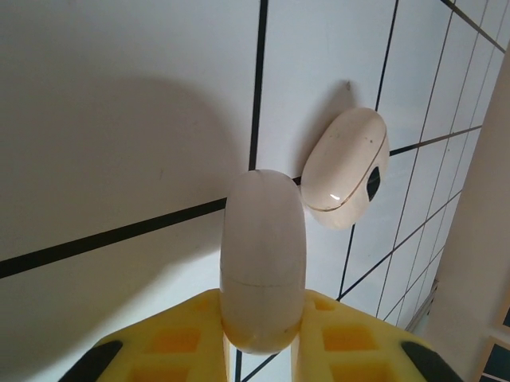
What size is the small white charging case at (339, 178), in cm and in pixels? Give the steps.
True span ~ 5.2 cm
Edge pixels: (316, 218), (378, 115)
Span in pixels = sqrt((378 - 316)**2 + (218 - 115)**2) = 120 px
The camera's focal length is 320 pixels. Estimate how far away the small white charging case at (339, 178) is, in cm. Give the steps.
Distance from the camera = focal length * true span / span in pixels = 320 * 5.2 / 120 = 13.9 cm
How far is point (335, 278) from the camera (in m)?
0.208
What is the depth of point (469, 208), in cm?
54.9
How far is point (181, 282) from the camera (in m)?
0.106
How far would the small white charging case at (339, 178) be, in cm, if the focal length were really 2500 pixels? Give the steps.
Distance from the camera = focal length * true span / span in pixels = 2500 * 5.2 / 120 = 108.3 cm
